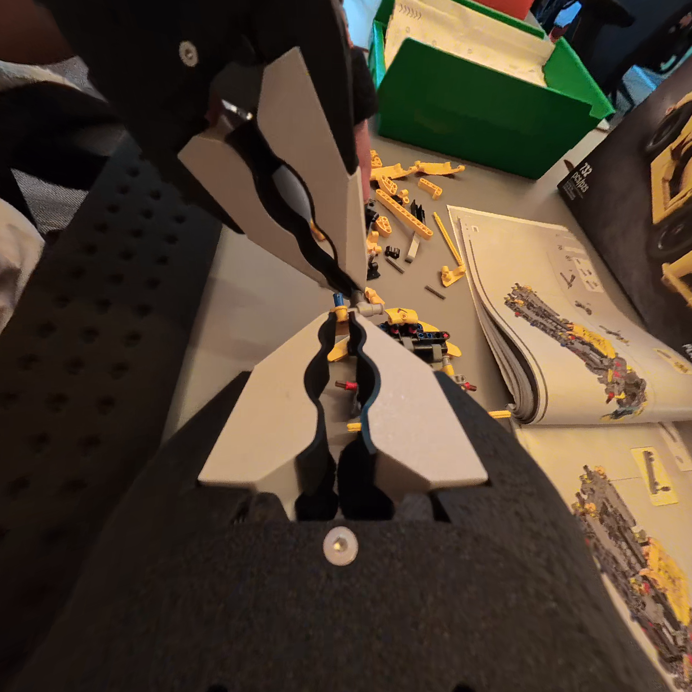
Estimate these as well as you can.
(1) Pick the nearer of pixel 690,31 and pixel 499,415. Answer in a sentence.
Solution: That would be pixel 499,415.
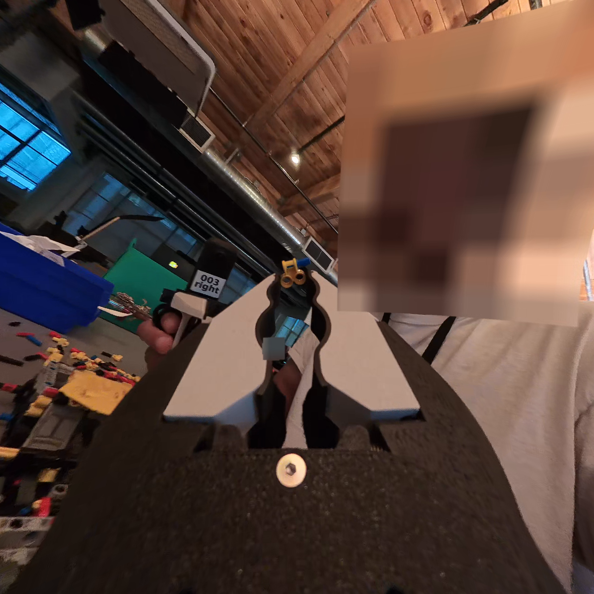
(2) Pick the nearer of pixel 168,331 and pixel 255,172. Answer in a sentence.
Solution: That would be pixel 168,331.
